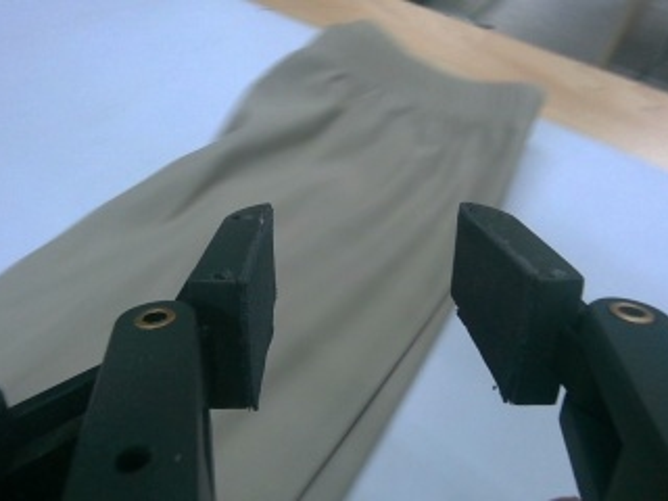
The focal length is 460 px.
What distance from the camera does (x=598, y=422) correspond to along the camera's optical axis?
0.222 ft

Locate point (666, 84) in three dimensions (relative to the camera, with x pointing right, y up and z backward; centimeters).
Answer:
(99.6, 49.6, -134.7)

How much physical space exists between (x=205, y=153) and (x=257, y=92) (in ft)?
0.18

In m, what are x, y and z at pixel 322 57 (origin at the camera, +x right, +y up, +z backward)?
(-0.007, 0.123, -0.290)

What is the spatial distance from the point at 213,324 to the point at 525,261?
0.05 metres

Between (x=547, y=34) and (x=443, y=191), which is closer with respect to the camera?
(x=443, y=191)

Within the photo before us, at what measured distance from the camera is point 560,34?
4.920ft

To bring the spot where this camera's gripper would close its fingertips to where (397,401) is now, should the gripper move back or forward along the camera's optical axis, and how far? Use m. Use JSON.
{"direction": "forward", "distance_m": 0.058}

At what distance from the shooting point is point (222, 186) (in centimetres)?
23.3

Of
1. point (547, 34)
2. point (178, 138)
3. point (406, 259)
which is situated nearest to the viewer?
point (406, 259)

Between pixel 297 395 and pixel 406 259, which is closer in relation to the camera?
pixel 297 395

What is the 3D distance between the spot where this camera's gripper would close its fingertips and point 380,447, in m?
0.08

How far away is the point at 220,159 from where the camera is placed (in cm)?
24.3

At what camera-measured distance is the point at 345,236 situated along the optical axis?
212 mm

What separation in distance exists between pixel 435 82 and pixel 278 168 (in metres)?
0.11

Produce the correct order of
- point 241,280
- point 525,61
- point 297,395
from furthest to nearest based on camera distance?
point 525,61, point 297,395, point 241,280

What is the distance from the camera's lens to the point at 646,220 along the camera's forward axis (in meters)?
0.22

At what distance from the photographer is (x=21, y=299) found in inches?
7.86

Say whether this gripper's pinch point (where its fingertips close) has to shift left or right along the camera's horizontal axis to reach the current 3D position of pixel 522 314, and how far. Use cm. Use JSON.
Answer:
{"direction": "right", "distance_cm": 2.3}

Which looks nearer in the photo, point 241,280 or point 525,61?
point 241,280

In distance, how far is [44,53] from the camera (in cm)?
31.1

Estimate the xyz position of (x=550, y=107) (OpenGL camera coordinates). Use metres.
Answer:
(0.143, 0.095, -0.300)

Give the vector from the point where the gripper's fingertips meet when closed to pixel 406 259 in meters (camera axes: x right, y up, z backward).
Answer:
(0.024, 0.002, -0.092)

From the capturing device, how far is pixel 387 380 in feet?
0.57

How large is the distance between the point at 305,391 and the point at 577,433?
0.380 feet

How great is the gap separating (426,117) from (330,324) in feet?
0.45

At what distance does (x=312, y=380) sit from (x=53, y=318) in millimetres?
116
